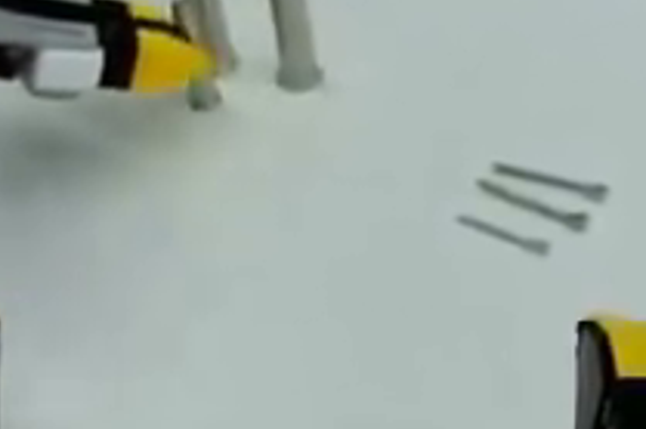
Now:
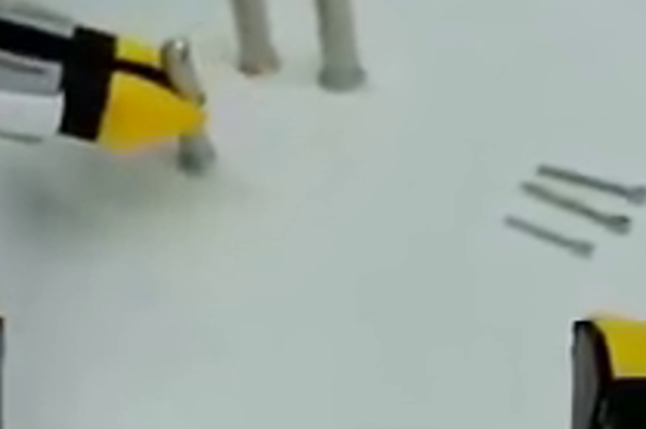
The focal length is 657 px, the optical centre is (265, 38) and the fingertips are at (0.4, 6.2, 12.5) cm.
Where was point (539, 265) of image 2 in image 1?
[497, 263]
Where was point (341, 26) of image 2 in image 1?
[297, 26]
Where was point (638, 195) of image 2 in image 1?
[596, 193]
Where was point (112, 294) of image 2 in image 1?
[88, 291]
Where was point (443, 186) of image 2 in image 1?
[403, 185]
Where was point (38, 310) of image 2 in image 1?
[26, 307]
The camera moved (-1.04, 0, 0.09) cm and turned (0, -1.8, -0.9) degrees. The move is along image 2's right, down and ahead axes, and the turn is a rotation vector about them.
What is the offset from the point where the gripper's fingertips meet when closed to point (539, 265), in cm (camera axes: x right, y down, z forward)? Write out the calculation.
Same point in image 1: (497, 263)
Lens distortion: too large to triangulate
Depth ≈ 22.4 cm
Right of the camera ≈ 10.4 cm
Down from the camera ≈ 8.7 cm
Offset = (right, down, depth) - fingertips = (10.4, 8.7, 22.4) - (0.4, 6.2, 12.5) = (10.0, 2.5, 9.9) cm
Between the fingers? no
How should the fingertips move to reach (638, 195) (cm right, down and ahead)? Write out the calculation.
Same point in image 1: (596, 193)
Lens distortion: too large to triangulate
Depth ≈ 24.2 cm
Right of the camera ≈ 15.9 cm
Down from the camera ≈ 6.7 cm
Offset = (right, down, depth) - fingertips = (15.9, 6.7, 24.2) - (0.4, 6.2, 12.5) = (15.5, 0.5, 11.7) cm
Between the fingers? no
